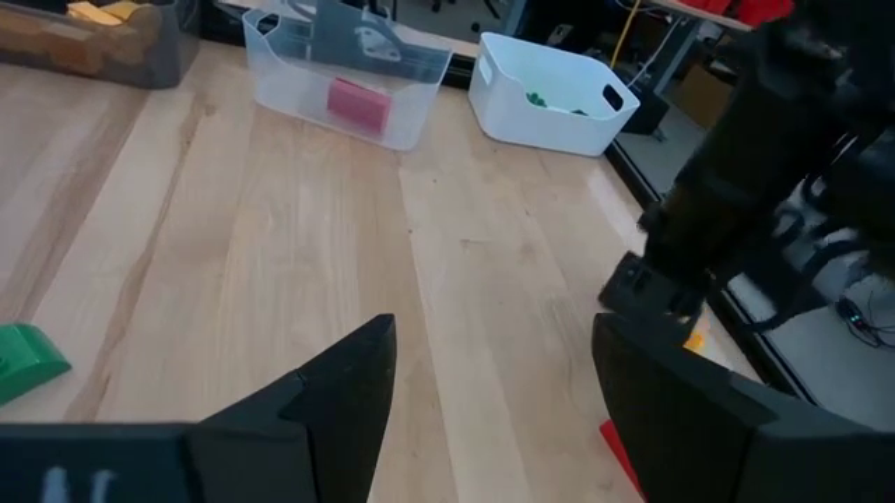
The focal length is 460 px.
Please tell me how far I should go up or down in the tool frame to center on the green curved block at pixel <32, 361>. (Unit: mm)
Down: 65 mm
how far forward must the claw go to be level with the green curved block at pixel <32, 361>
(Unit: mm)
About 83 mm
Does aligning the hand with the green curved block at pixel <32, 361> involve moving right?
No
